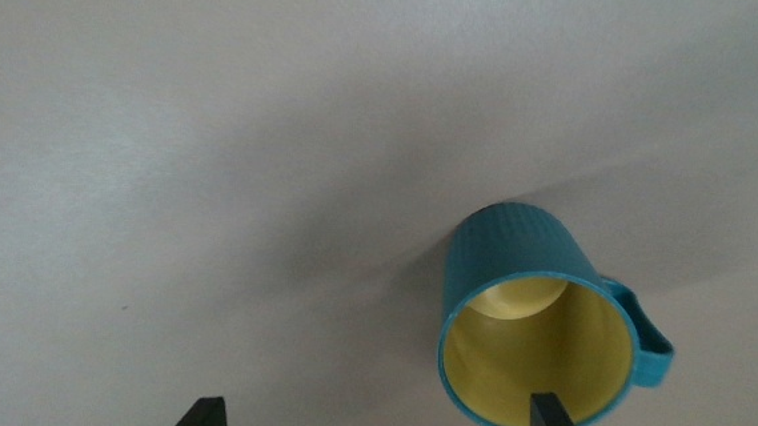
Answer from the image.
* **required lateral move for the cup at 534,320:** right
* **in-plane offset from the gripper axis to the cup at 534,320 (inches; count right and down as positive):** [3.3, 0.8]
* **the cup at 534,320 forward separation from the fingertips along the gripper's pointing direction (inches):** 5.7
